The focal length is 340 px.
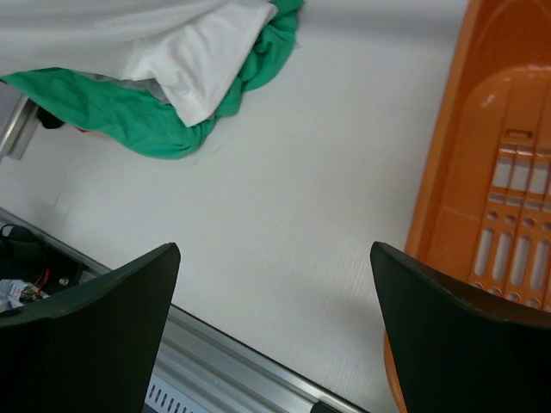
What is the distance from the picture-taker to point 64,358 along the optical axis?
72 mm

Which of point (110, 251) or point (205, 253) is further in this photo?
point (110, 251)

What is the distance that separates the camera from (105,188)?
57.1 centimetres

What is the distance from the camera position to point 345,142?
43.9 cm

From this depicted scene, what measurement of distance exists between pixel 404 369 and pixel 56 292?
58.7 cm

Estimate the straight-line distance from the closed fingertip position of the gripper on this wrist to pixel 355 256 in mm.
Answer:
272

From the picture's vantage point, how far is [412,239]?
22.7 centimetres

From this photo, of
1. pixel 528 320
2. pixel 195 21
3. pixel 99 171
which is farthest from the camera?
pixel 99 171

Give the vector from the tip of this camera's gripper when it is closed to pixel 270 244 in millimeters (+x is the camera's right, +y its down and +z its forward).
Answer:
(-6, 27, 293)

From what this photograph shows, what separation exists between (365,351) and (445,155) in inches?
9.02

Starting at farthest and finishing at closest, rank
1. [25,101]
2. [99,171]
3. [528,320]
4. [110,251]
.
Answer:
[25,101] → [99,171] → [110,251] → [528,320]

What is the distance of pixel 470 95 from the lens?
1.218 ft

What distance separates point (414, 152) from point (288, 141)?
0.165 meters

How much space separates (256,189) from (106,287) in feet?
1.243

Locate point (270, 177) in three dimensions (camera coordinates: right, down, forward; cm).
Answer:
(-0.8, -4.6, 46.5)

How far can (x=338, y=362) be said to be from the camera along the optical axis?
38.1 cm

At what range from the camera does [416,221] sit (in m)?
0.229

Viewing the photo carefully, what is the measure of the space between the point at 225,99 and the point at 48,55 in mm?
228

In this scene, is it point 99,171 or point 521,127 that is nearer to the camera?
point 521,127

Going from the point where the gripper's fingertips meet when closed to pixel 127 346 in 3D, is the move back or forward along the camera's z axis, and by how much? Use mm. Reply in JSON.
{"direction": "back", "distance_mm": 48}

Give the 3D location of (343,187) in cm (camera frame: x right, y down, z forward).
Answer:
(8.5, -3.0, 42.6)

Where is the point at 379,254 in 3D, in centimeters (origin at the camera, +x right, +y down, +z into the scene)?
(4.3, 1.8, 14.1)

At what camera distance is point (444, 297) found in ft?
0.281

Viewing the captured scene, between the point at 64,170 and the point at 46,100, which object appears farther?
the point at 64,170

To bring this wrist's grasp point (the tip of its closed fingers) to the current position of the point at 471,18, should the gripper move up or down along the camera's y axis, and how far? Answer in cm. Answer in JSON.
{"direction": "up", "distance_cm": 16.0}

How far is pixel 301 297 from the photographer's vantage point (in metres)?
0.412

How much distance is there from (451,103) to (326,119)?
23.1cm
